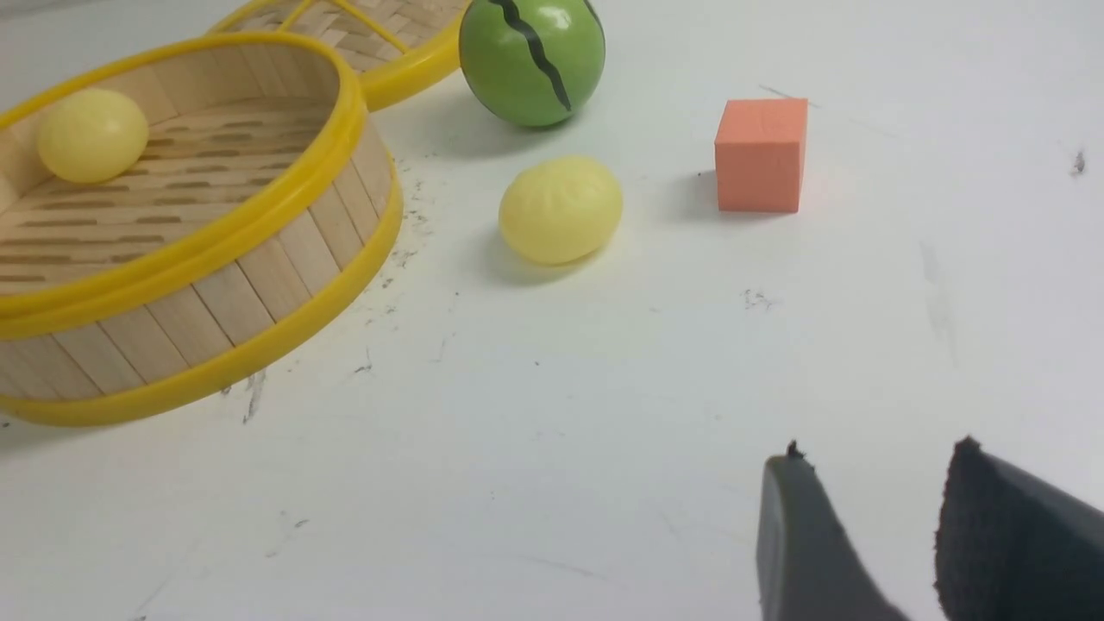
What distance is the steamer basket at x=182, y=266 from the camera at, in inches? 11.4in.
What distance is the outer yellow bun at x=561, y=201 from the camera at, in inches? 12.2in.
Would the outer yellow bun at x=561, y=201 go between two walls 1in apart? No.
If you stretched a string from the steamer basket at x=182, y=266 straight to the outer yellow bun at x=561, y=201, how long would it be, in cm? 14.4cm.
